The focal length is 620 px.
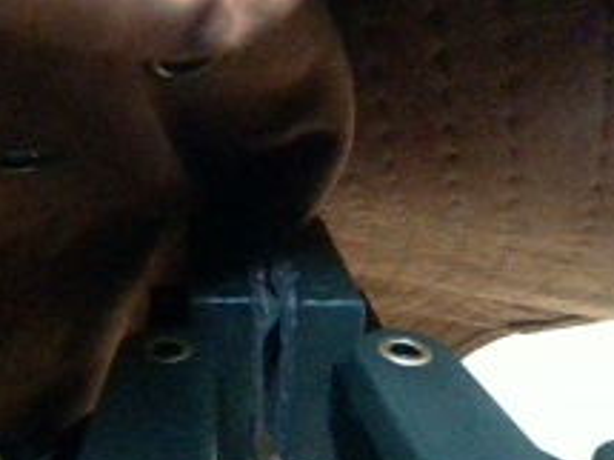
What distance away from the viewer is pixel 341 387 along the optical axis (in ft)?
0.26

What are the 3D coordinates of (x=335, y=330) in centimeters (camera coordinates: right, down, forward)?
(0.3, 1.3, 8.3)

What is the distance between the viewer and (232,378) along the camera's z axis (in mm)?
85

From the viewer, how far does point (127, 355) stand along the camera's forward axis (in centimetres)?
7.0

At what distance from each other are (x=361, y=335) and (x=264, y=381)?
1.5 centimetres

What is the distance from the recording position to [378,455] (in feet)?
0.24

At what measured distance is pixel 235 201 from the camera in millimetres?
106

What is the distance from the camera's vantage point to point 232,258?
0.09 metres

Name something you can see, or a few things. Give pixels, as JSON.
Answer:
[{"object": "brown fabric", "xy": [555, 98]}]

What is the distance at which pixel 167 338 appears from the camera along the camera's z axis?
75mm

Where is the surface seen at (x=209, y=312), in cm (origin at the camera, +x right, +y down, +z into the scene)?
(-1.3, 1.1, 8.1)

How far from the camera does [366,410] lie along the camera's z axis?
0.07 metres
